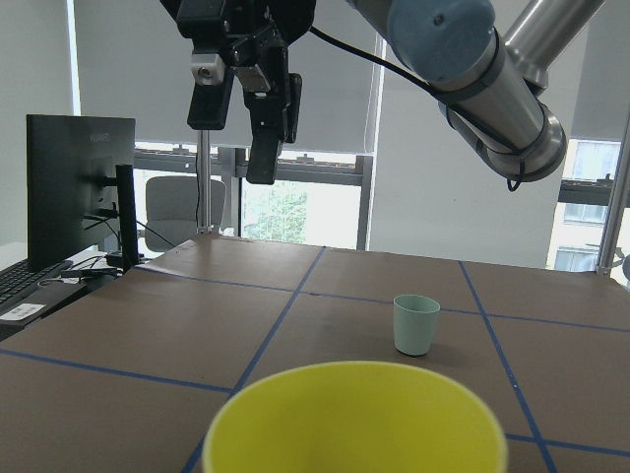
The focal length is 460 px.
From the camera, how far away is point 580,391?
689 mm

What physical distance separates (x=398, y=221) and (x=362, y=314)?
5.270 feet

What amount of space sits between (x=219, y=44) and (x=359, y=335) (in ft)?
2.069

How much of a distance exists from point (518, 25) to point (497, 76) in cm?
17.7

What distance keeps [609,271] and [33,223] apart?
1.434m

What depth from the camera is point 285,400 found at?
0.695 ft

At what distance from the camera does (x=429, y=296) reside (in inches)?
40.63

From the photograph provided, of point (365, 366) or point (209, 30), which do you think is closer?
point (365, 366)

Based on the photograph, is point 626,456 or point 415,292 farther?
point 415,292

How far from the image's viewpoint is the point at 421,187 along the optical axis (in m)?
2.405

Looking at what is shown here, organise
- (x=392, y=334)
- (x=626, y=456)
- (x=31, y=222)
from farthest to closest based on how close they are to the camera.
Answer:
(x=31, y=222)
(x=392, y=334)
(x=626, y=456)

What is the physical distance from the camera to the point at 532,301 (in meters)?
1.050

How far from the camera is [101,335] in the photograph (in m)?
0.760

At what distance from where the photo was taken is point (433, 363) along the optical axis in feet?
2.445

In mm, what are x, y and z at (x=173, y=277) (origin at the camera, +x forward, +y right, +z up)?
(1046, -323, -89)

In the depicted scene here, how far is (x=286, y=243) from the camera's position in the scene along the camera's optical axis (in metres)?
1.380

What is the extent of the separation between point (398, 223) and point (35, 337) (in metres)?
1.963

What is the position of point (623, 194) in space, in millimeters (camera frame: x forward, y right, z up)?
(1216, 824, 117)

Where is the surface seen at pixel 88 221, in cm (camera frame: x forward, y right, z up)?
(110.5, -54.9, 4.2)

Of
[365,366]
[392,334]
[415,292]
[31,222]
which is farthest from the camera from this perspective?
[415,292]

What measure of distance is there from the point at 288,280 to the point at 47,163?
559mm

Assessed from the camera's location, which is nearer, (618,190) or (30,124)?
(30,124)

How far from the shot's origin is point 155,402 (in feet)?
1.961
